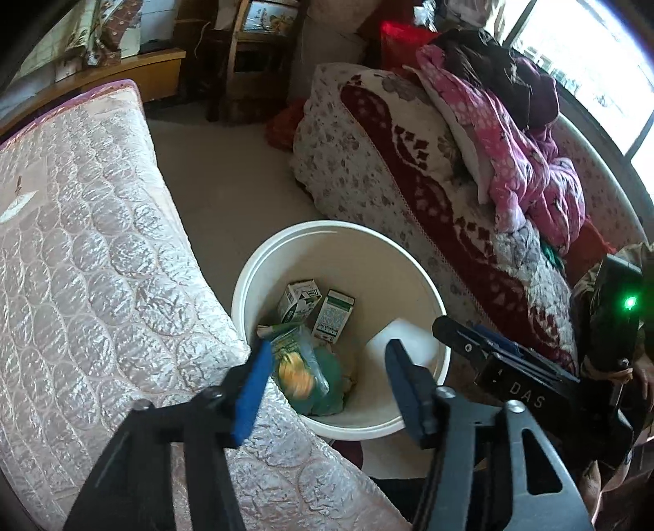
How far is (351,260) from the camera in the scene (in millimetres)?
374

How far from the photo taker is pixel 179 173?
2.563ft

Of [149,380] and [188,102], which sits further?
[188,102]

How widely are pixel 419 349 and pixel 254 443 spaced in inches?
10.81

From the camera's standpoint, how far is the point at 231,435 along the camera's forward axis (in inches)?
2.42

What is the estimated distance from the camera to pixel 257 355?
103mm

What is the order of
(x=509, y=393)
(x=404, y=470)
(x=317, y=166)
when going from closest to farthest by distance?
(x=509, y=393), (x=404, y=470), (x=317, y=166)

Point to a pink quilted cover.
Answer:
(81, 253)

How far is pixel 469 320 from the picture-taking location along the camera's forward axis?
1.674 ft

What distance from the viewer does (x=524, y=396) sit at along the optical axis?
0.286 ft

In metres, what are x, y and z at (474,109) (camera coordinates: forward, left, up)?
(0.376, -0.321, 0.371)

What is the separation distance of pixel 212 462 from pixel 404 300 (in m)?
0.348

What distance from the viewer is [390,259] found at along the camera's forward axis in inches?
13.83

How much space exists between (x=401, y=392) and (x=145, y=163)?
273 millimetres

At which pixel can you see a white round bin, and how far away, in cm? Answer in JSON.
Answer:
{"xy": [261, 269], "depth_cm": 28.2}

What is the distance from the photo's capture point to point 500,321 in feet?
1.407

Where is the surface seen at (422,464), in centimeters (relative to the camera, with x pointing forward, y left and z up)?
(55.4, -28.5, -54.2)

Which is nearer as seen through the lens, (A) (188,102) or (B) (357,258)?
(B) (357,258)

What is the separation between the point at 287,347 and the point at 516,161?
609 mm
